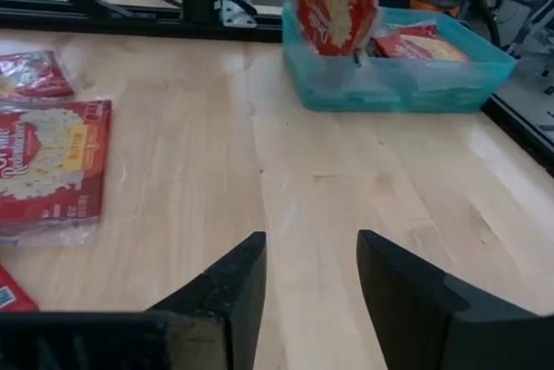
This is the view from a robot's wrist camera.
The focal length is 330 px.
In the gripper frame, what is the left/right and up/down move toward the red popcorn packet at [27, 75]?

left 276 mm / up 44 mm

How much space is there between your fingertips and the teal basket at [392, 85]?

approximately 299 mm

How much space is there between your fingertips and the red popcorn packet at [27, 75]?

approximately 386 mm

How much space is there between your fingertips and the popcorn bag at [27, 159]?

approximately 255 mm

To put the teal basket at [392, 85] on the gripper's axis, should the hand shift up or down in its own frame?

up

